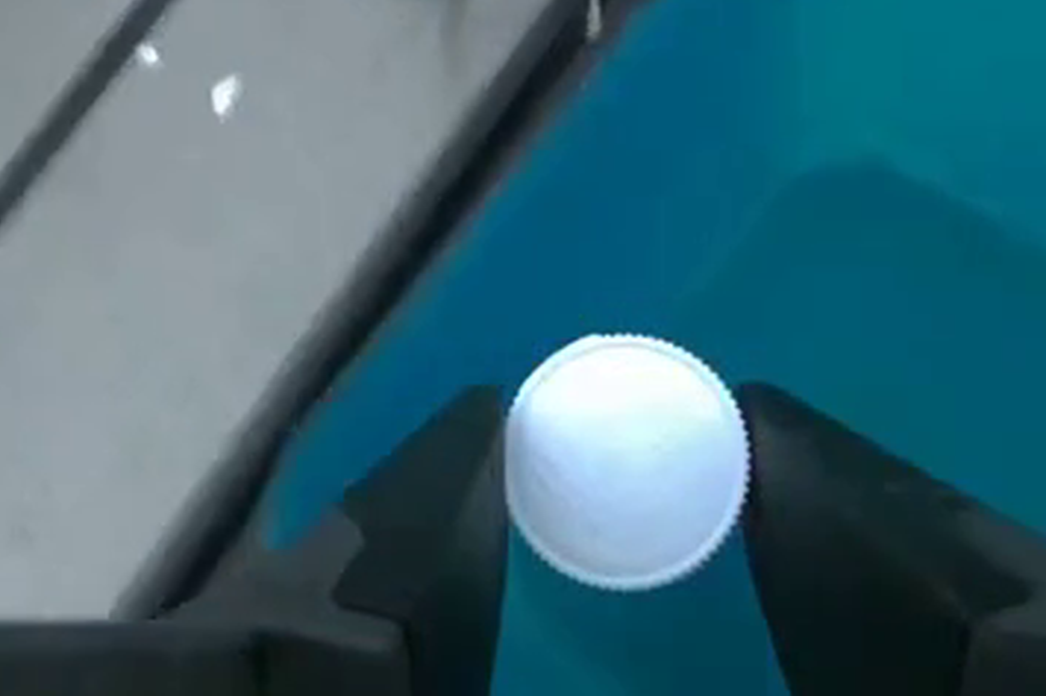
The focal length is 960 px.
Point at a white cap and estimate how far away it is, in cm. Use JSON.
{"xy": [627, 433], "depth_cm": 10.1}
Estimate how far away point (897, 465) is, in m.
0.082
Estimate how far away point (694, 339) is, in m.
0.174
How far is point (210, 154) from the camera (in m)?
1.289
